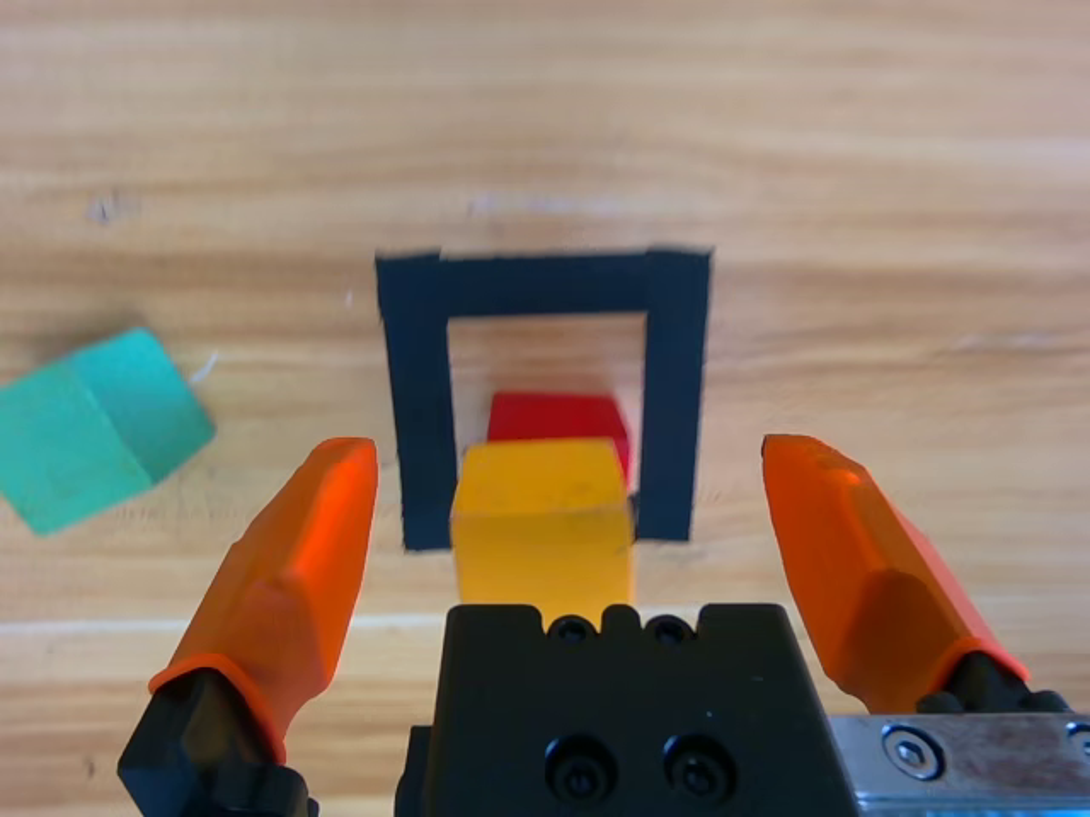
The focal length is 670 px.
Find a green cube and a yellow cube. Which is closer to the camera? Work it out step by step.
Green cube: pixel (108, 417), depth ≈ 17.6 cm
Yellow cube: pixel (539, 518), depth ≈ 14.4 cm
Depths: 14.4 < 17.6
Answer: yellow cube
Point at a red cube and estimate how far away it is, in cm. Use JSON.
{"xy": [523, 416], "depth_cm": 20.4}
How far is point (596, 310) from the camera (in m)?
0.21
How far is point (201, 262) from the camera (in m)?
0.20
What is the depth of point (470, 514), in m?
0.15
